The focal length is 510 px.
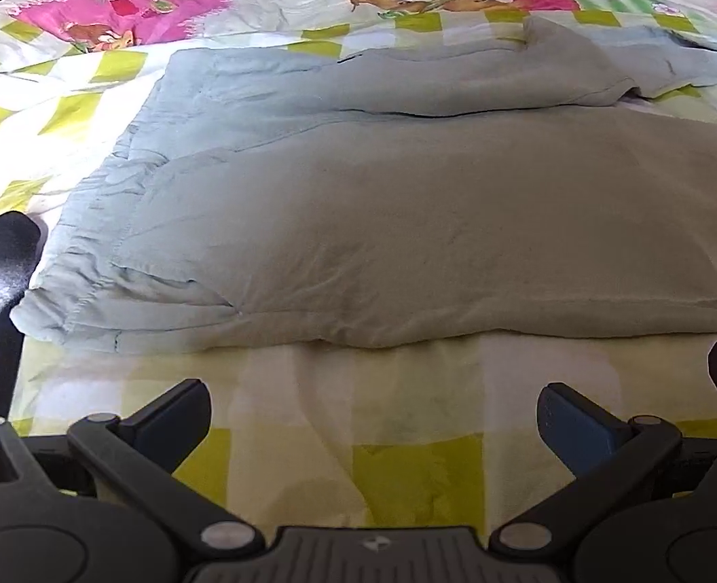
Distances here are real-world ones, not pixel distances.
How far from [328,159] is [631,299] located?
0.667ft

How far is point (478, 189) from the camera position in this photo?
0.908 feet

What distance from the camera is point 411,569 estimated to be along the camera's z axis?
0.183 ft

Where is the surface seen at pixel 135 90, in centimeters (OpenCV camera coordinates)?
(-22.1, -19.5, 43.6)

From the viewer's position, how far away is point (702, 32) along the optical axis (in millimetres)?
464

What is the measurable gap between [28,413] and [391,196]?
9.25 inches

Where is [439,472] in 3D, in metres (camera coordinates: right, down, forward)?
(0.030, 0.067, 0.178)

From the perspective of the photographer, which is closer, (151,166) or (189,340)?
(189,340)

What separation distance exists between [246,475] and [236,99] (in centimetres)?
31.8

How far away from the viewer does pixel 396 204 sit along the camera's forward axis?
0.907 feet

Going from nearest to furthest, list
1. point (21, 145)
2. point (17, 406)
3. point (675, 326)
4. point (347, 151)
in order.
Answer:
point (675, 326) < point (17, 406) < point (347, 151) < point (21, 145)

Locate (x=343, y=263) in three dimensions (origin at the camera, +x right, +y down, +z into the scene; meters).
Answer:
(-0.007, -0.014, 0.248)

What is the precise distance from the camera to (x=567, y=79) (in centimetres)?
33.9

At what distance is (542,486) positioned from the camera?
6.43 inches

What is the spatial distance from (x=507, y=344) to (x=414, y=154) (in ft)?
0.503

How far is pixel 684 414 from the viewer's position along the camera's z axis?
168mm

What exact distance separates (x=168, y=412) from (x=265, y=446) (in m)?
0.084

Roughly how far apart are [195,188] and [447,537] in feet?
0.967

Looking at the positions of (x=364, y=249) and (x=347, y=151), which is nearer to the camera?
(x=364, y=249)

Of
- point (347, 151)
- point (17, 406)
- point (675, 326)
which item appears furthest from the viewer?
point (347, 151)

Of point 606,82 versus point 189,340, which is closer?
point 189,340

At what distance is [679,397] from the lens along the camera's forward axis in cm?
17.4

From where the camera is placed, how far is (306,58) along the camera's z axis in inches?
18.08
